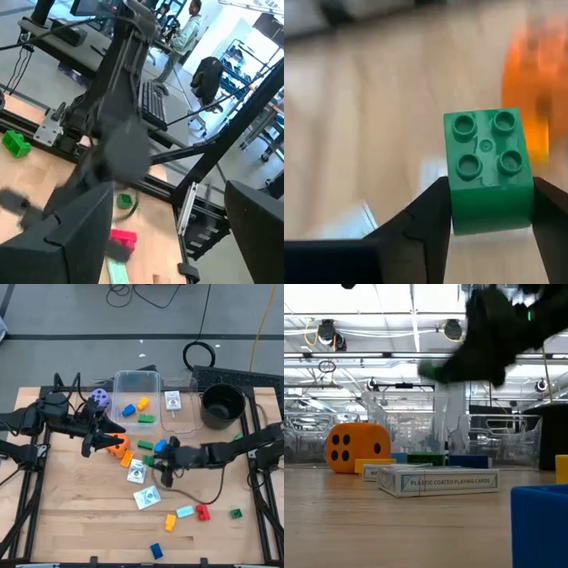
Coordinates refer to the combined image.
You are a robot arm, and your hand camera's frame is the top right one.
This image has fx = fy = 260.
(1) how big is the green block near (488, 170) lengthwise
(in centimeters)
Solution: 4.9 centimeters, roughly.
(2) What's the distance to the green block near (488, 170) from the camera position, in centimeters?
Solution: Roughly 9.6 centimeters from the viewpoint.
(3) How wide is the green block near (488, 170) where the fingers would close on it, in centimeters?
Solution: Around 3.1 centimeters across.
